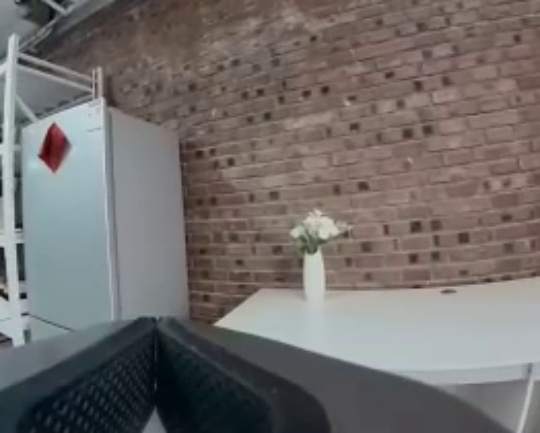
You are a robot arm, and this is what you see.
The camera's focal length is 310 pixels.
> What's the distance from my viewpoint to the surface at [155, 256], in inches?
47.7 inches
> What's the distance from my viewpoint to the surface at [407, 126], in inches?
48.6 inches
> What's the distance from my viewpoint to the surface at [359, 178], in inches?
51.0 inches
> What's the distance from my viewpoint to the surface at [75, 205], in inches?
37.6 inches
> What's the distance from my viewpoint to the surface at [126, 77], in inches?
62.7 inches
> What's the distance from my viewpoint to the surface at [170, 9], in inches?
58.5 inches
